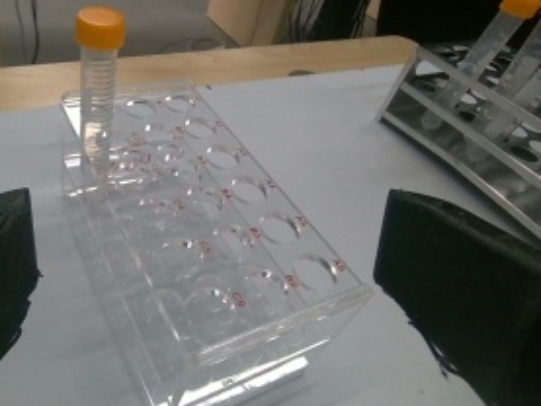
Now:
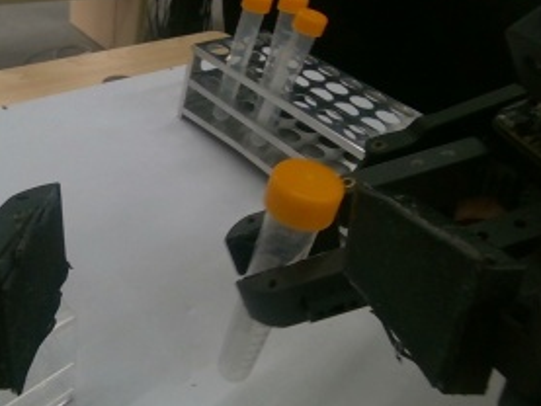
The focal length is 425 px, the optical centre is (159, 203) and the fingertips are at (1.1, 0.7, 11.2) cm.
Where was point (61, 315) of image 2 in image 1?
[355, 290]
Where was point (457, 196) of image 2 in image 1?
out of view
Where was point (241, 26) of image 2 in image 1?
[490, 29]
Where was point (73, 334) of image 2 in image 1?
[353, 312]
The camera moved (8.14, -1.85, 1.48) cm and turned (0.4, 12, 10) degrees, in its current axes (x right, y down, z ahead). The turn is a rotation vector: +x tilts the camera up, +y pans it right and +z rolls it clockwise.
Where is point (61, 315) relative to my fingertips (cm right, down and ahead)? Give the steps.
Match in image 1: (355, 290)
Lens distortion: small
Corrected for the turn = (355, 290) rotated by (-0.4, -12, -10) degrees = (267, 261)
Disparity in x = 267 − 61 = 206 px
Pixels from centre = 267 − 159 = 108 px
Depth = (focal length × move right − pixels from centre × move ahead) / disparity = (425 × 8.14 − 108 × 1.48) / 206 = (3459.5 − 159.84) / 206 = 3299.66 / 206 = 16.0 cm
Right of the camera = (x − centre x) × depth / focal length = (61 − 159) × 16.0 / 425 = -3.7 cm
Down from the camera = (y − centre y) × depth / focal length = (315 − 203) × 16.0 / 425 = 4.2 cm
Offset = (right, down, depth) − fingertips = (-3.7, 4.2, 16.0) − (1.1, 0.7, 11.2) = (-4.8, 3.5, 4.8) cm
Would the fingertips close on that exact spot? no
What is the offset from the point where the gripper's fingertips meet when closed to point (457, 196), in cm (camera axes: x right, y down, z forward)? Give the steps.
Match in image 1: out of view, so can't triangulate
Depth by eye ≈ 15.3 cm
Right of the camera ≈ 10.9 cm
Down from the camera ≈ -0.3 cm
Offset = (right, down, depth) − fingertips = (10.9, -0.3, 15.3) − (1.1, 0.7, 11.2) = (9.8, -1.0, 4.1) cm
Would the fingertips close on that exact spot? no
